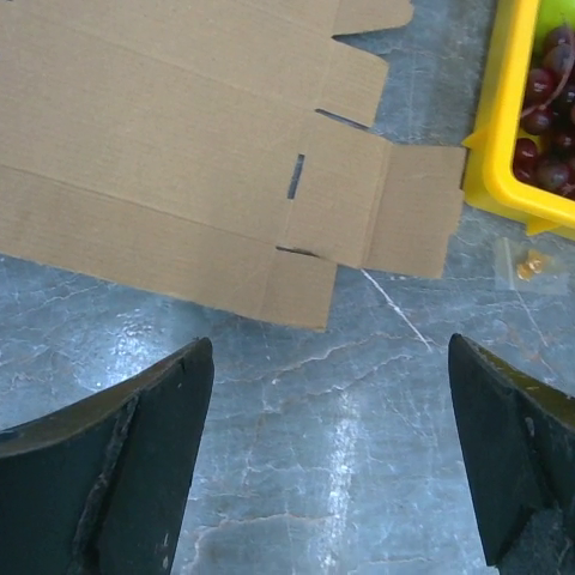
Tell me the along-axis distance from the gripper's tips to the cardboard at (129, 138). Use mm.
157
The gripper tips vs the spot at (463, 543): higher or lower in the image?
higher
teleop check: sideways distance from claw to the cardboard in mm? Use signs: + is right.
-114
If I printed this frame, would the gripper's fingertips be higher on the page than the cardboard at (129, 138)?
no
